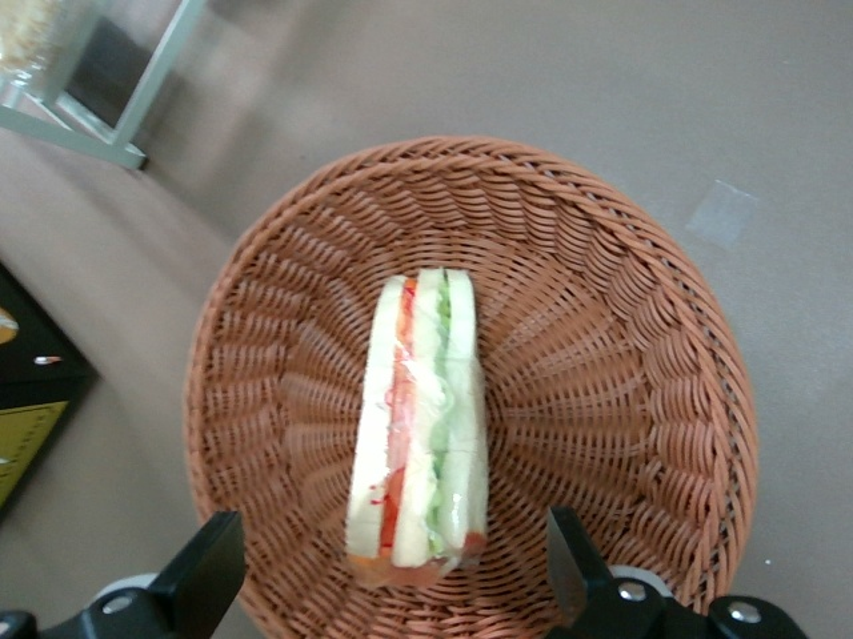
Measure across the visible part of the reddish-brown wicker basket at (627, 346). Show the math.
Real size ≈ 28.8 cm
Edge pixels: (185, 388), (749, 388)
Apparent size = 749 − 185 = 564 px
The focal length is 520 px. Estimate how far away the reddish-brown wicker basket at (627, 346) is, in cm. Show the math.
Distance = focal length × real size / apparent size = 520 × 28.8 / 564 = 26.6 cm
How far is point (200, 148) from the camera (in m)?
0.37
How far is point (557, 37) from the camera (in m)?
0.29
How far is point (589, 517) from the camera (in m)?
0.27
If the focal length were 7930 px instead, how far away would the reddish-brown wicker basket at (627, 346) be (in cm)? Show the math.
Distance = focal length × real size / apparent size = 7930 × 28.8 / 564 = 404.9 cm
